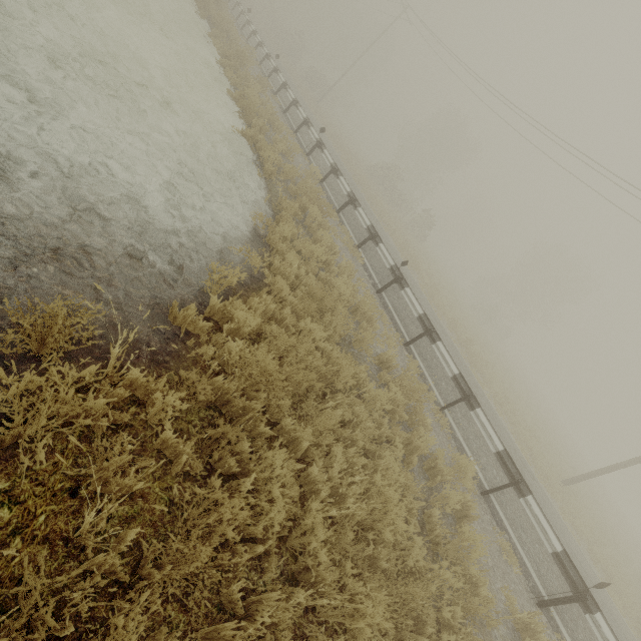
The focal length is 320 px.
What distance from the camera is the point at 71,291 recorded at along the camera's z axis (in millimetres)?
3010

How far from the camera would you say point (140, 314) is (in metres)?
3.42

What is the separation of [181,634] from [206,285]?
3.58 m

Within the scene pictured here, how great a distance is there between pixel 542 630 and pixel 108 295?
7874 millimetres

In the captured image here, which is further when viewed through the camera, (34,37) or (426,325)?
(426,325)

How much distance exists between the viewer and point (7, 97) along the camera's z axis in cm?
390

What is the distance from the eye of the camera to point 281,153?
11.4m

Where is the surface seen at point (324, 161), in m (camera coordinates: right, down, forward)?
(0.18, -8.03, 16.20)

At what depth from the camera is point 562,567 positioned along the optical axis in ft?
21.1

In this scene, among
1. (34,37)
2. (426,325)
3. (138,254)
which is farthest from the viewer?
(426,325)

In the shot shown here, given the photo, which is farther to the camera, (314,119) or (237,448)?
(314,119)

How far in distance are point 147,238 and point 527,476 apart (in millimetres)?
13155

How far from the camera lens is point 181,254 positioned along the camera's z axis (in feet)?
14.9

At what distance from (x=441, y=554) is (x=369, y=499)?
1.76 m

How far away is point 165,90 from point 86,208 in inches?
244

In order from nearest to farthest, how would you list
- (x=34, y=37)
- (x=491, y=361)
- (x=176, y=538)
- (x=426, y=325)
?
(x=176, y=538)
(x=34, y=37)
(x=426, y=325)
(x=491, y=361)

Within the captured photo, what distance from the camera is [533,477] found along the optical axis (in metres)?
11.9

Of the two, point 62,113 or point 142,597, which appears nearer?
point 142,597

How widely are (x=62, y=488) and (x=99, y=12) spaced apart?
35.5 feet

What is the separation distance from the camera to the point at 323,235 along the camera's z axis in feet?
29.5

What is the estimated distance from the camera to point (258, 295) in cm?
501

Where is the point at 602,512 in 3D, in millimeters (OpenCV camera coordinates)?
(19628, 13353, 22312)

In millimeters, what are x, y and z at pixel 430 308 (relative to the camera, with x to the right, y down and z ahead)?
(5352, -562, 15641)
